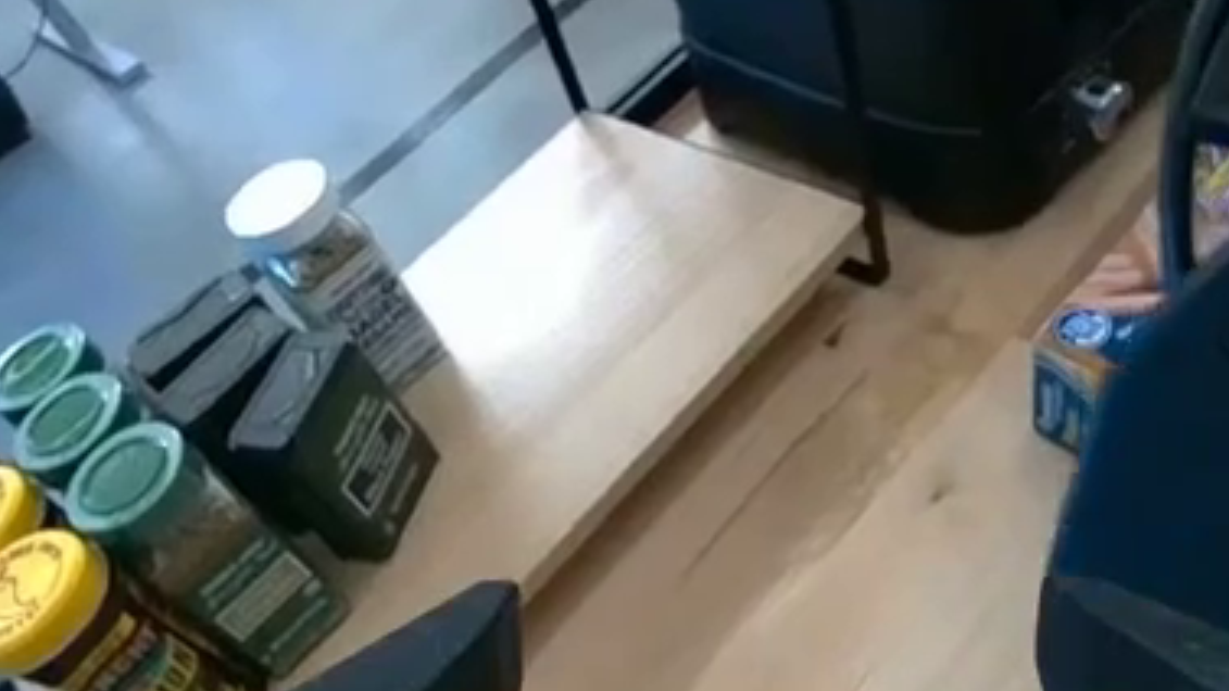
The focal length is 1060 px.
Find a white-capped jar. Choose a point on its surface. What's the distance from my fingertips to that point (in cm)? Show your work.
Where the fingertips would meet: pixel (767, 627), depth ≈ 11.0 cm
White-capped jar: pixel (304, 239), depth ≈ 42.7 cm
Forward = object depth − fingertip depth = 42.7 − 11.0 = 31.7 cm
Right of the fingertips ≈ -15.8 cm
Down from the fingertips ≈ -10.1 cm
Straight-line distance = √(forward² + right² + down²) = √(31.7² + (-15.8)² + (-10.1)²) = 36.8 cm
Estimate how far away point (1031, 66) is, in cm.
45.6
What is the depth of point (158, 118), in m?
2.975
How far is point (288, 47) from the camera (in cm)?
301.8
